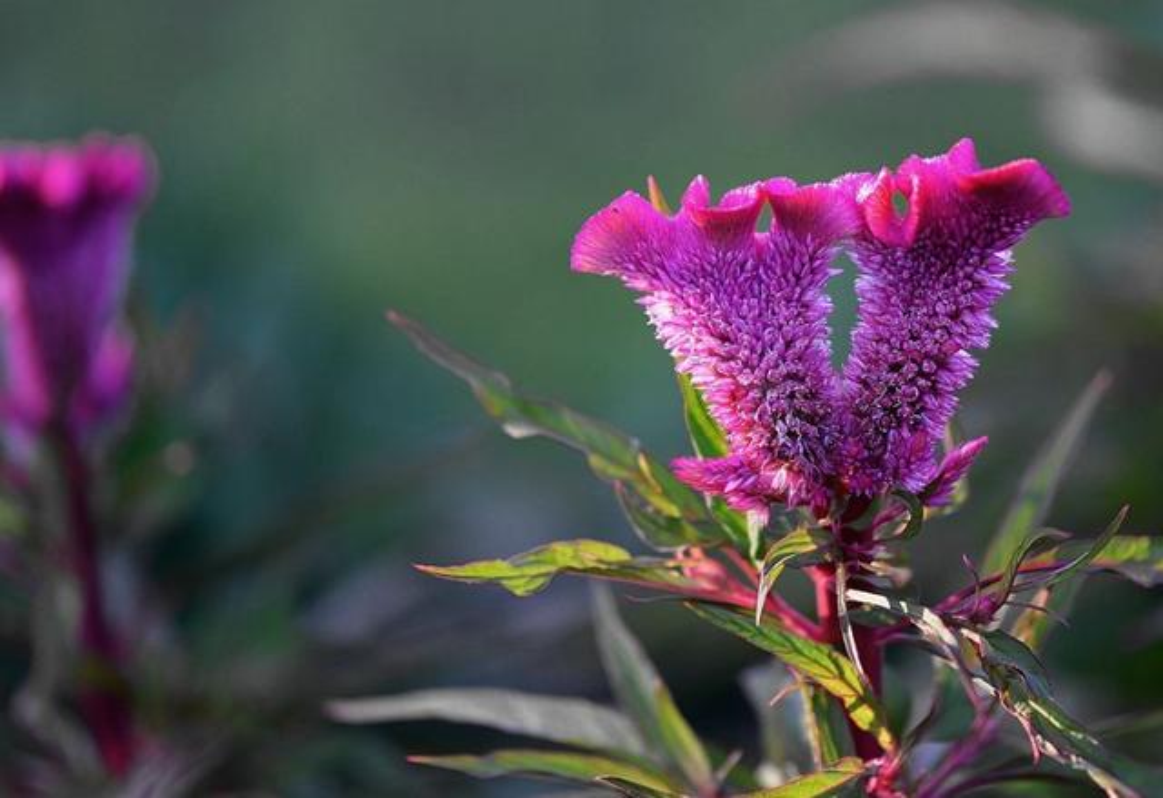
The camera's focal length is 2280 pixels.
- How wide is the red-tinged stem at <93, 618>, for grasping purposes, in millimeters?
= 8
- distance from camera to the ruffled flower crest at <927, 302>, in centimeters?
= 38.5
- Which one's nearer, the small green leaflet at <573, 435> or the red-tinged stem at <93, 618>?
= small green leaflet
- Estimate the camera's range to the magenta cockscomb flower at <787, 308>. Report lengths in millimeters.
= 392
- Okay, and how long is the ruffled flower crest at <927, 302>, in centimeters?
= 6.2
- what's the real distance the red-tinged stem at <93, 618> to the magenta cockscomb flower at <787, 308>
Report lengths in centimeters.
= 35.9
